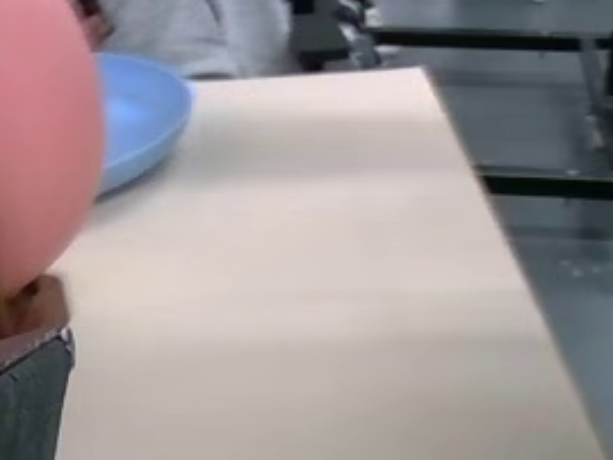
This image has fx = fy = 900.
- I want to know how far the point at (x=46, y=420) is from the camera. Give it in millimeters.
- I'd estimate 93 millimeters.
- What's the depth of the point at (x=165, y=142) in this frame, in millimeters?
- Roughly 517 millimeters from the viewpoint.
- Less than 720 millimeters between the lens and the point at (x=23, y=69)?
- Yes
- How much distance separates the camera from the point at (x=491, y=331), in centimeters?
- The point at (x=491, y=331) sits about 38.2 centimeters away.
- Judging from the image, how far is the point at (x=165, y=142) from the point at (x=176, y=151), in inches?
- About 1.5 inches.
